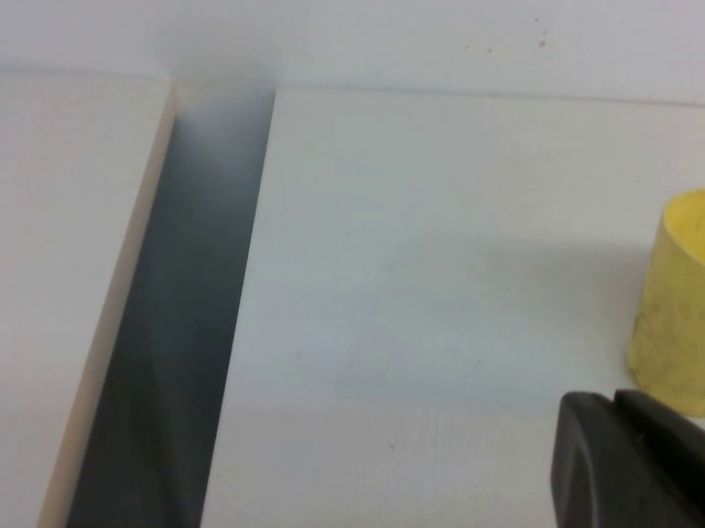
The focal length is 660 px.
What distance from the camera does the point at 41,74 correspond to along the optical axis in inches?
22.25

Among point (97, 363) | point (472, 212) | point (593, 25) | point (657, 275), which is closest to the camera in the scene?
point (657, 275)

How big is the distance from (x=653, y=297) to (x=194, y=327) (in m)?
0.54

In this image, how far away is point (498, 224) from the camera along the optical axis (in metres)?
0.42

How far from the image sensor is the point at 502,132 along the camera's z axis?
0.52 metres

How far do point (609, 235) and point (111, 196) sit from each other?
319mm

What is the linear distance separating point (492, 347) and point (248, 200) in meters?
0.35

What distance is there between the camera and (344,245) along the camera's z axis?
399 millimetres

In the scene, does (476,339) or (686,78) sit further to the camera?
(686,78)

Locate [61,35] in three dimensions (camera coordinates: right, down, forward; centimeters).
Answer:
(-23.3, -19.3, 54.5)

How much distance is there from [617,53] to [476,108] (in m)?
0.12

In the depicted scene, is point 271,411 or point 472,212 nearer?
point 271,411

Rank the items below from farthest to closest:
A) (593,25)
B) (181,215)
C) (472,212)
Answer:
(181,215) → (593,25) → (472,212)

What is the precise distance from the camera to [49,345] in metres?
0.33

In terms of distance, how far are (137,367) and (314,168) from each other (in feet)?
1.21

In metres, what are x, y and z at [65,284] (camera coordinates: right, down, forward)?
(-0.155, 0.006, 0.367)

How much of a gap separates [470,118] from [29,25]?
1.193 feet

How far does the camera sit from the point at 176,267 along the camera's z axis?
2.219ft

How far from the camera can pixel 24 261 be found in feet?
1.25

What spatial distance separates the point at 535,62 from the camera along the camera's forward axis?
554mm

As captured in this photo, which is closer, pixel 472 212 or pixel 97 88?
pixel 472 212

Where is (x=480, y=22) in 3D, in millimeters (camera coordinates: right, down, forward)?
(106, -200, 534)

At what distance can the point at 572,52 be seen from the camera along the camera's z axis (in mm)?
548
